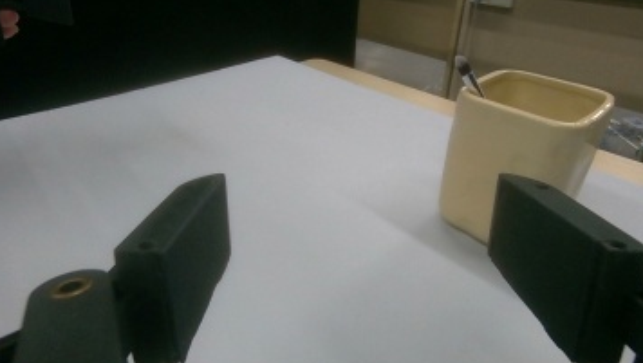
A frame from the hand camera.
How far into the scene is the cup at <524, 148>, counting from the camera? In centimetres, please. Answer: The camera is 24.2 cm from the cup at <524, 148>.
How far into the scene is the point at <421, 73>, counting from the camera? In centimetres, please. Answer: The camera is 222.5 cm from the point at <421, 73>.
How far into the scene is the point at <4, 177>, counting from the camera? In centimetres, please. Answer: The camera is 37.0 cm from the point at <4, 177>.
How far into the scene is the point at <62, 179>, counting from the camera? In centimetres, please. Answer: The camera is 36.7 cm from the point at <62, 179>.
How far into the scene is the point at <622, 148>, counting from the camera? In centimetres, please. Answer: The camera is 168.0 cm from the point at <622, 148>.
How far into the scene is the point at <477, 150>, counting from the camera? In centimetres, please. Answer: The camera is 26.8 cm from the point at <477, 150>.
